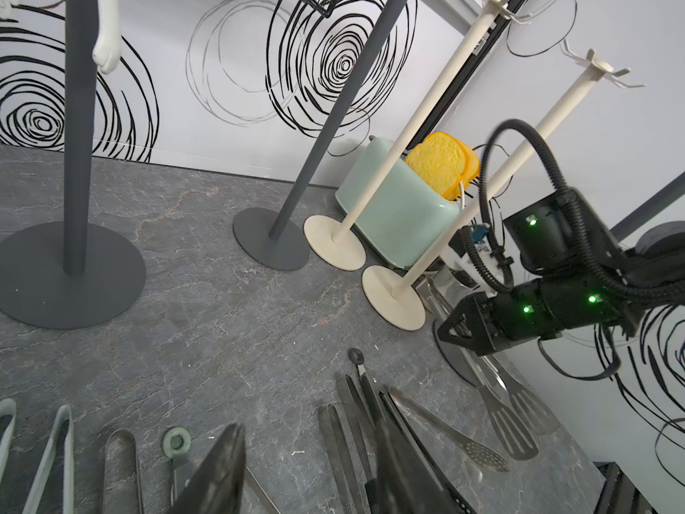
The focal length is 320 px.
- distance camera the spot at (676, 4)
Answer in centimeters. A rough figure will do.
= 57
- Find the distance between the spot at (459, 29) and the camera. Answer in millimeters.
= 698
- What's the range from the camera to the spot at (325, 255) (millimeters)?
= 581
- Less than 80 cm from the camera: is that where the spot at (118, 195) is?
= Yes.
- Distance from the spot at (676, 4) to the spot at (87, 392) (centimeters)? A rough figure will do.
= 95
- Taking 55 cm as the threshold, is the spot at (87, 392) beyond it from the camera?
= No.
